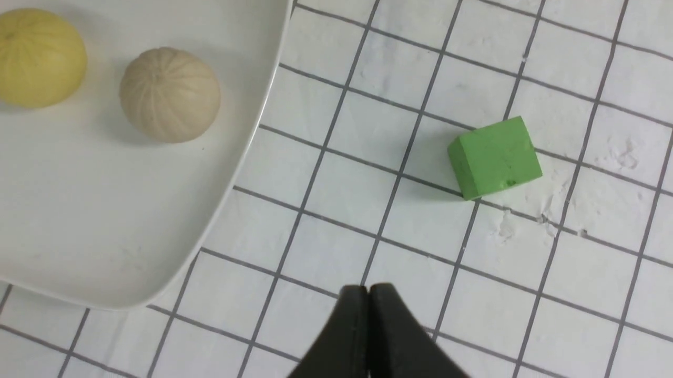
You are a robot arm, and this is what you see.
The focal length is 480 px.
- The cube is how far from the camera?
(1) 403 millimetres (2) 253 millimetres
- 2
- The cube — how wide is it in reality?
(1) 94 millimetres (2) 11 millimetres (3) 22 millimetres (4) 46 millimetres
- 4
